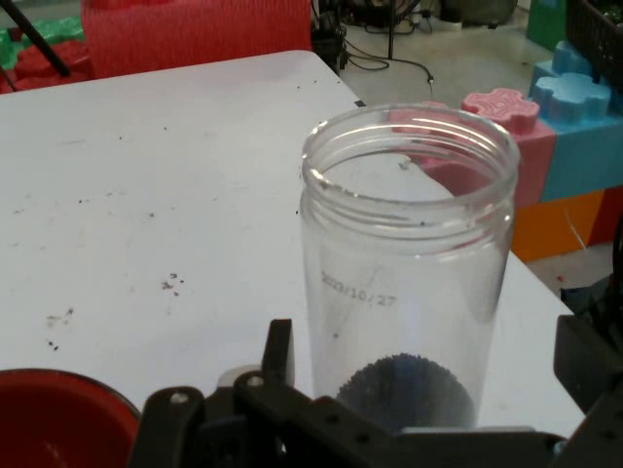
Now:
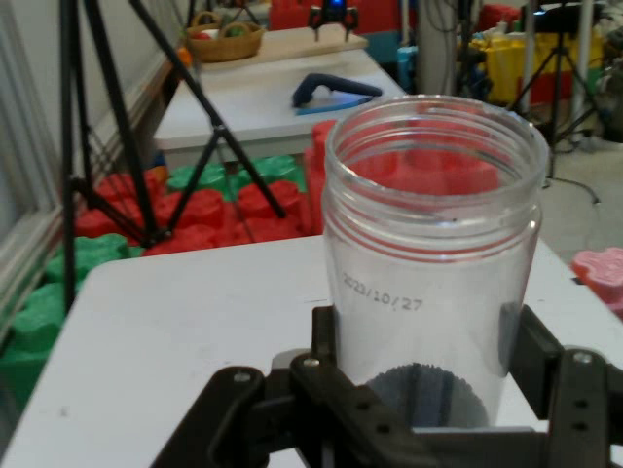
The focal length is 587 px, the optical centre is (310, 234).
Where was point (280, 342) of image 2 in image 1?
[22, 185]
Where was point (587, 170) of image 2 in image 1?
[424, 49]
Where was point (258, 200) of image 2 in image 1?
[40, 60]
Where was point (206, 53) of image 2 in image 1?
out of view
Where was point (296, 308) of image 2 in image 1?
[49, 151]
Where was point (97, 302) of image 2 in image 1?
out of view
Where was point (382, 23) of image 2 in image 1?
out of view
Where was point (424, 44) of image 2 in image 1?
out of view
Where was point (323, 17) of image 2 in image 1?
out of view
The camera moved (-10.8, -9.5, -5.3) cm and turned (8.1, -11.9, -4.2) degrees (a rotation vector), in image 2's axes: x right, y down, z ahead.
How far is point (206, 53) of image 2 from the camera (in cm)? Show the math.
Same point in image 1: out of view, so can't triangulate
Depth ≈ 193.0 cm
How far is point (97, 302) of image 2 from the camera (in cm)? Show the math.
Same point in image 1: out of view, so can't triangulate
Depth ≈ 73.2 cm
